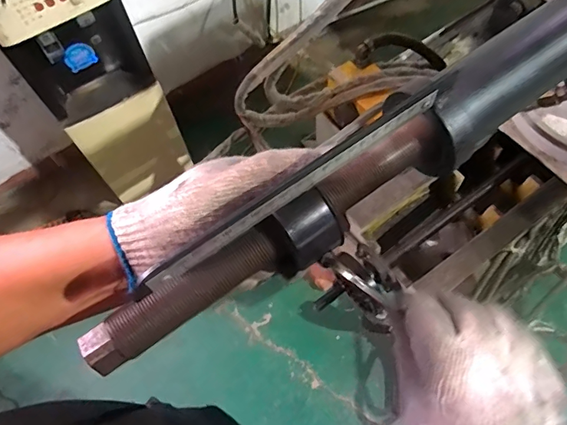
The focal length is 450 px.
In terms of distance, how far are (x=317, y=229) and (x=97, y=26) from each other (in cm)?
114.9

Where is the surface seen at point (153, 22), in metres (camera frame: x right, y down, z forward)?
(-0.437, -0.639, 1.503)

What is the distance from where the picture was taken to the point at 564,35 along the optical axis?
34.2 cm

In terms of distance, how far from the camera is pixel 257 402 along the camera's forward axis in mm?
1411

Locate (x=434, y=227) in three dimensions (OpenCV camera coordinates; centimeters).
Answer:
(34.4, 3.4, 102.1)

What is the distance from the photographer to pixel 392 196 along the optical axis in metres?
1.000

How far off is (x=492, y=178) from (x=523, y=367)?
2.858ft

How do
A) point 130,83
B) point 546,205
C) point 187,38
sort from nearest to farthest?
1. point 546,205
2. point 130,83
3. point 187,38

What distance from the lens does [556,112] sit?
0.959 metres

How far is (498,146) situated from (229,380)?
1055 millimetres

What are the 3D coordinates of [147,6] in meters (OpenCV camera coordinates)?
(-0.435, -0.659, 1.431)

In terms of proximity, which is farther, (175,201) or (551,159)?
(551,159)

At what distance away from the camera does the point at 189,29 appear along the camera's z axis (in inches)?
63.85

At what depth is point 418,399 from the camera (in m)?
0.285

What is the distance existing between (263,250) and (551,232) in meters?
1.278

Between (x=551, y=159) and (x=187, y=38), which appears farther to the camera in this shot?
(x=187, y=38)

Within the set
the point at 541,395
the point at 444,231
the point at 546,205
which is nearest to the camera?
the point at 541,395

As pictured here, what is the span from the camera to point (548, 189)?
0.982 m

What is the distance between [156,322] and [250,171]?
10.8 cm

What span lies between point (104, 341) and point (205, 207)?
0.099m

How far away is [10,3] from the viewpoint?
0.938 m

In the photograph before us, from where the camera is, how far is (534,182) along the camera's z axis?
1.029 meters
